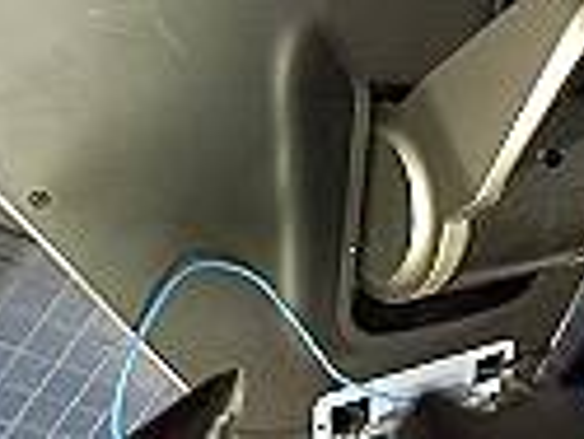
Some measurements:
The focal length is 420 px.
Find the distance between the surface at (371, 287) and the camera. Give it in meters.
From the viewpoint of this photo, the surface at (371, 287) is 0.274 meters away.
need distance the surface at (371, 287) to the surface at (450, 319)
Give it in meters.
Going straight from the surface at (371, 287) to the surface at (450, 319) covers 0.105 meters.
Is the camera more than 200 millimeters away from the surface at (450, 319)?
Yes.
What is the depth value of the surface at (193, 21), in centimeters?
From the viewpoint of this photo, the surface at (193, 21) is 23.7 centimeters away.
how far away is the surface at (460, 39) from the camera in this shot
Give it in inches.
From where the picture was taken, the surface at (460, 39) is about 13.9 inches away.
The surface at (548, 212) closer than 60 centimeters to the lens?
Yes.
